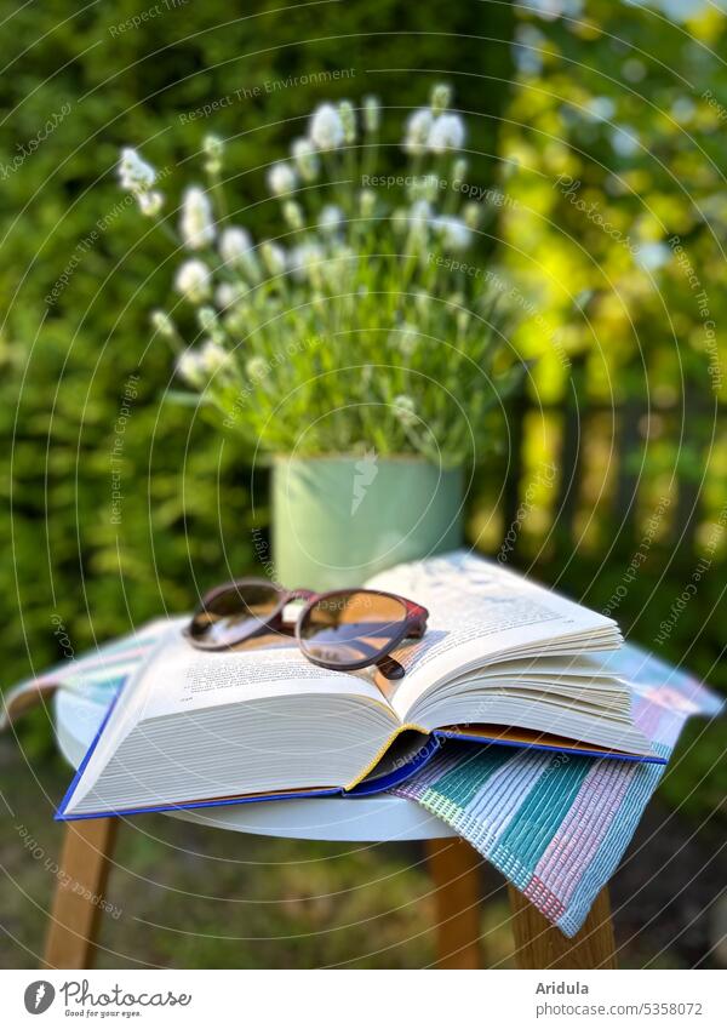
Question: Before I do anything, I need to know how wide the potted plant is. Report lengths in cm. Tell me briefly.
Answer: Just about 20.9 centimeters.

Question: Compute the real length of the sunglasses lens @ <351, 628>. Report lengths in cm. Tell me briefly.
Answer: Around 5.8 centimeters, longest side.

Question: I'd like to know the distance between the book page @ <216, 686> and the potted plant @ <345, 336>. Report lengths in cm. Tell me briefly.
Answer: Just about 28.6 centimeters.

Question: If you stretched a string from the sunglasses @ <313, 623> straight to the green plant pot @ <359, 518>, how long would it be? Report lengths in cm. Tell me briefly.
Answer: Best guess: 13.9 centimeters.

